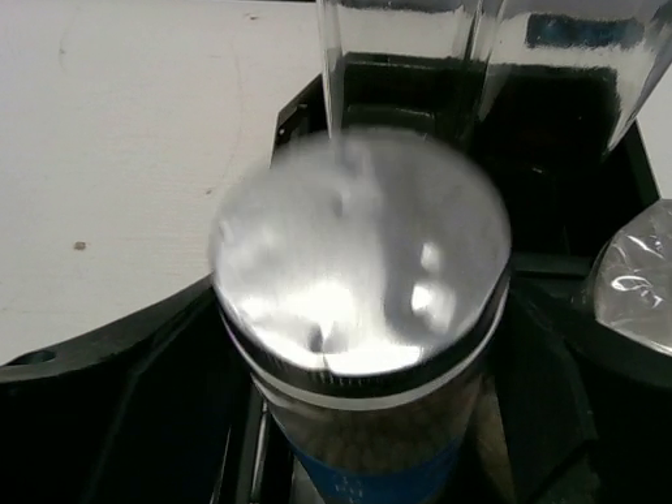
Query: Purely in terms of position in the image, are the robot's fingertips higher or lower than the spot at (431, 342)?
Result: Higher
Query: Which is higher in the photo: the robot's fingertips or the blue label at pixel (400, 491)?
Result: The robot's fingertips
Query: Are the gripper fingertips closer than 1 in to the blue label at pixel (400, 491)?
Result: No
